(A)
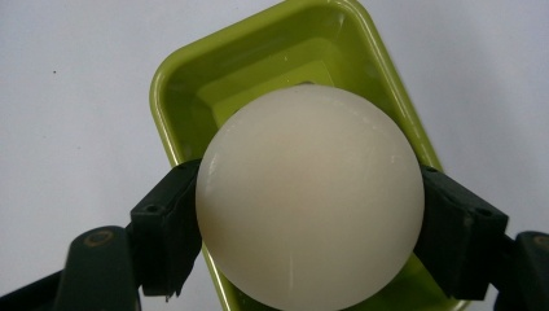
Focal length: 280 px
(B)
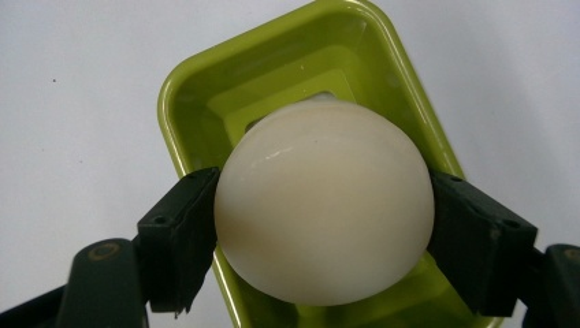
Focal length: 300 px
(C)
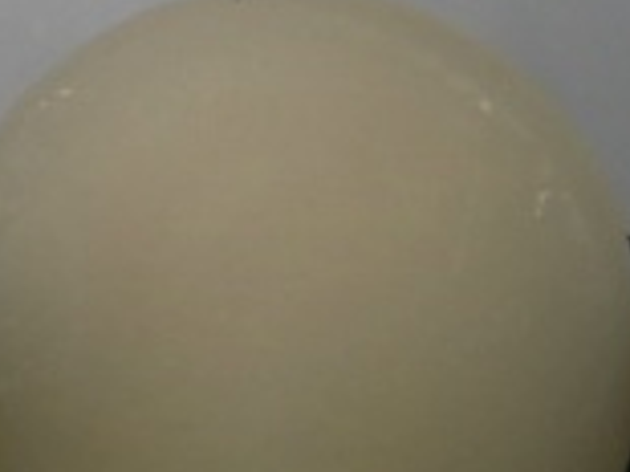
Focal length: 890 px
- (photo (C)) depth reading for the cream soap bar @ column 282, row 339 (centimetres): 7.2
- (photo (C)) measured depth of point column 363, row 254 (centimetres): 7.3
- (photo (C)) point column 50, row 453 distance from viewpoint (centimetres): 7.3
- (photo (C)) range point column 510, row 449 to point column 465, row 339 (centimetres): 1.0
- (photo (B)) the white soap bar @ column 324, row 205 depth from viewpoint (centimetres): 7.4
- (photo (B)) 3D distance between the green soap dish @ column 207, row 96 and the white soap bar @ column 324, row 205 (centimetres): 7.5
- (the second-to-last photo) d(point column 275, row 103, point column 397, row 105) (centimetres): 5.4
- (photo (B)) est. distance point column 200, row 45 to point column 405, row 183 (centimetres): 12.3
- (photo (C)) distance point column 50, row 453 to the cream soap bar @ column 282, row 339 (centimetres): 2.2
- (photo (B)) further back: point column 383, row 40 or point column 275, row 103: point column 275, row 103
